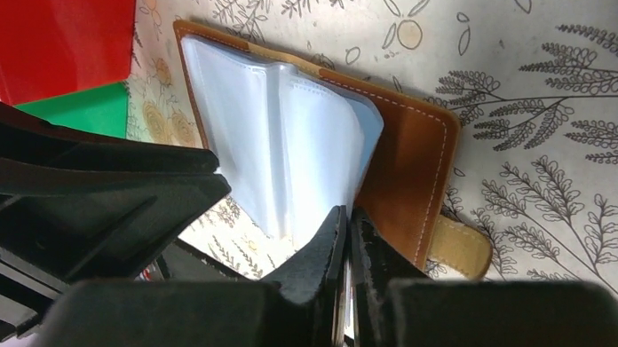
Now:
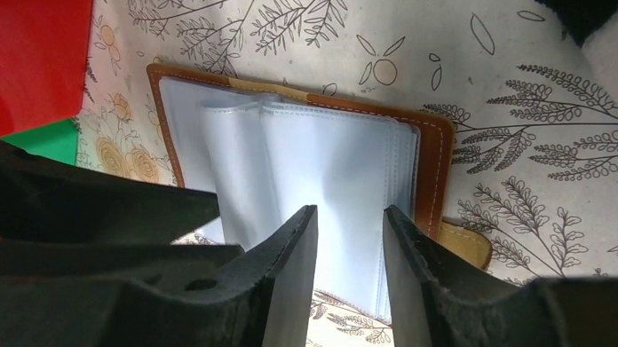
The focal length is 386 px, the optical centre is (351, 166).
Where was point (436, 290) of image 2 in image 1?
on the gripper
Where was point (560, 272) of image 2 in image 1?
[593, 268]
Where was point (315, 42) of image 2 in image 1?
[339, 2]
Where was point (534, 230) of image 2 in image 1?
[566, 218]
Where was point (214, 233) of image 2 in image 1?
[242, 200]
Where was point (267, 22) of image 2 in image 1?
out of view
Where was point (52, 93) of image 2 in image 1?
[102, 56]
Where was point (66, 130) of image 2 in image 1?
[117, 93]
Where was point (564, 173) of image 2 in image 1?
[605, 155]
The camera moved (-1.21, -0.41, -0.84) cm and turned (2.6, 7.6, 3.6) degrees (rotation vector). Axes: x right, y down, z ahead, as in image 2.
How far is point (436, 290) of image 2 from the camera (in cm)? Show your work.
Same point in image 1: it moves with the camera, so can't triangulate
Depth by eye ≈ 6.8 cm
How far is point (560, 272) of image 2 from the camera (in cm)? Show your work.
Same point in image 1: (593, 268)
Lens distortion: small
Without the rotation = (593, 268) rotated by (-2.6, -7.6, -3.6) degrees = (535, 266)
Parallax in x = 535 - 560 = -25 px
Pixels from centre = 535 - 351 = 184 px
Depth = (focal length · move right - pixels from centre · move ahead) / parallax = (386 · (-1.21) - 184 · (-0.84)) / (-25) = (-467.06 - (-154.56)) / (-25) = -312.5 / (-25) = 12.5 cm
